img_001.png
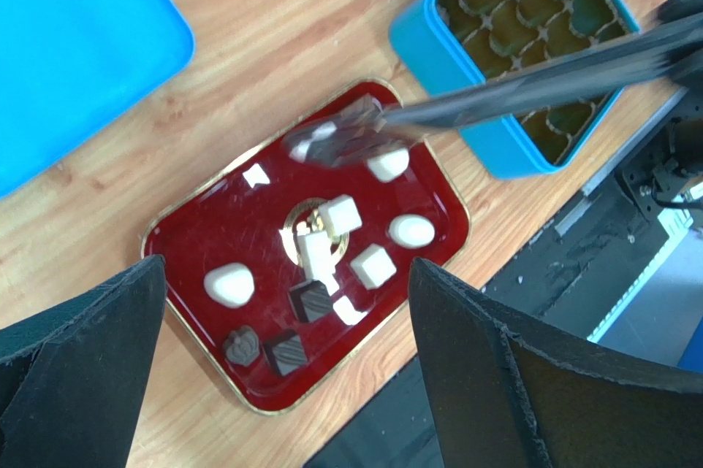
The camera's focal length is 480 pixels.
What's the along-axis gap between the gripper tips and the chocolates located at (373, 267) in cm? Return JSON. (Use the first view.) {"estimate_cm": 12.2}
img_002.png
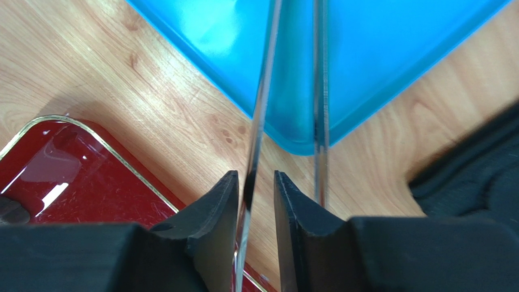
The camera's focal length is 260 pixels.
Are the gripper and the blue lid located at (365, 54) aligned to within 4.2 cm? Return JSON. {"estimate": false}
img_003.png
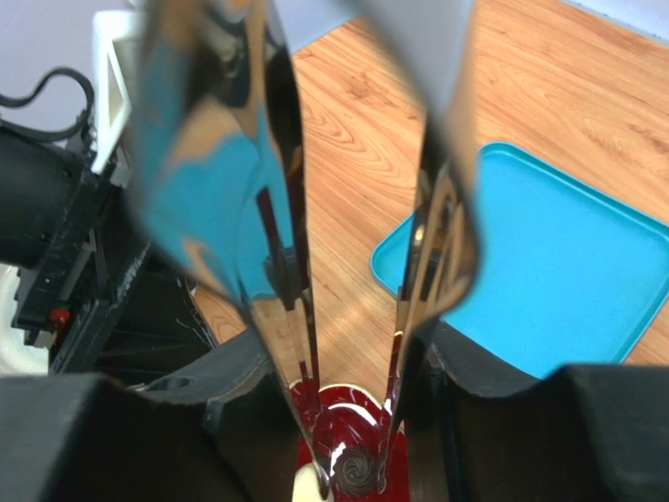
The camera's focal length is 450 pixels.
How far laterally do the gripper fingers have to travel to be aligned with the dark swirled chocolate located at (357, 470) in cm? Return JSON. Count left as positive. {"left_cm": -0.4}
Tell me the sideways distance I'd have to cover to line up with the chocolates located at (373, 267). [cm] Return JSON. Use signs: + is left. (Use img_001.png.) {"left_cm": -6.5}
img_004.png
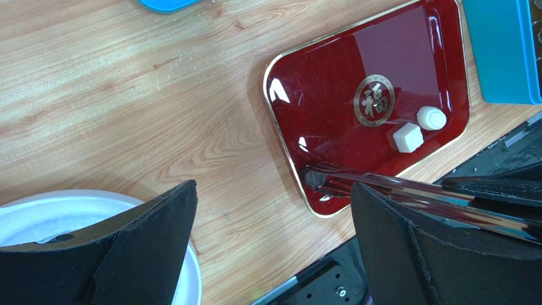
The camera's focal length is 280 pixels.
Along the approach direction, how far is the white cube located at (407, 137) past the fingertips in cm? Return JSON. {"estimate_cm": 12.9}
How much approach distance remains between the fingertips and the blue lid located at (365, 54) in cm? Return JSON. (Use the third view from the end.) {"estimate_cm": 5.2}
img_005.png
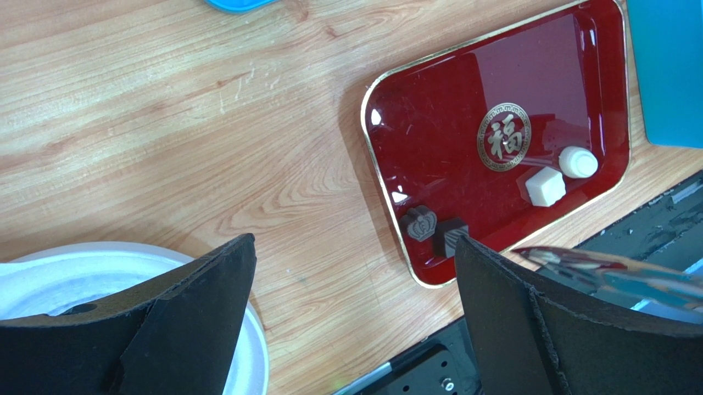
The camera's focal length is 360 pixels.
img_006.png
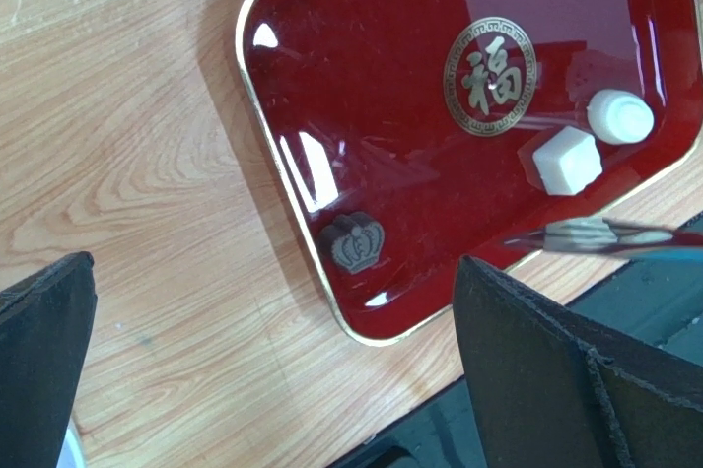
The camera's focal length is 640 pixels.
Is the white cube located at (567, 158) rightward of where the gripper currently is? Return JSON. {"estimate": true}
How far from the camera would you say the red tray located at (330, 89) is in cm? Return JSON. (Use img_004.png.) {"estimate_cm": 27.3}
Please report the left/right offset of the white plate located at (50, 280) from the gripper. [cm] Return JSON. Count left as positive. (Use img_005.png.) {"left_cm": 16.5}
